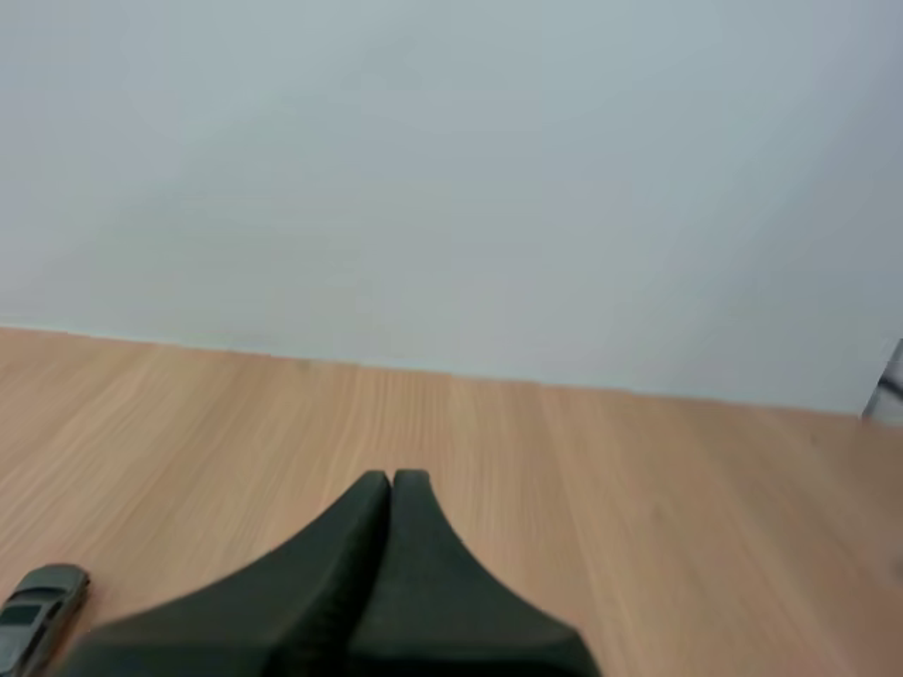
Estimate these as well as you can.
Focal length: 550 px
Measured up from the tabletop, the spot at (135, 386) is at 0 millimeters.
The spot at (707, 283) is 114 millimeters above the tabletop.
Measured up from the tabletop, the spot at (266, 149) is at 181 millimeters.
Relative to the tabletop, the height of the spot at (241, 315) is 36 millimeters.
